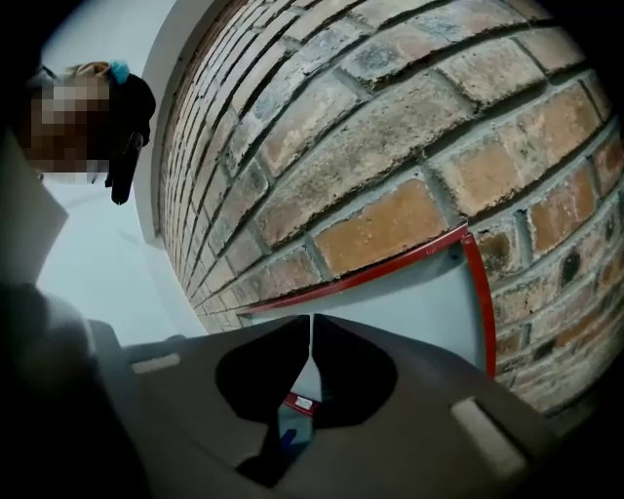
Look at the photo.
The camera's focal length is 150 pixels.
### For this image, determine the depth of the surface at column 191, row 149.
24.6 cm

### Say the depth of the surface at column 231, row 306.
33.4 cm

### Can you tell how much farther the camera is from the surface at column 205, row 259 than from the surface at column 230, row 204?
13.7 cm

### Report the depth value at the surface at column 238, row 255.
23.5 cm

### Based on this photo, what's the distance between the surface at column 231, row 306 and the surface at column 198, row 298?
43.9 cm

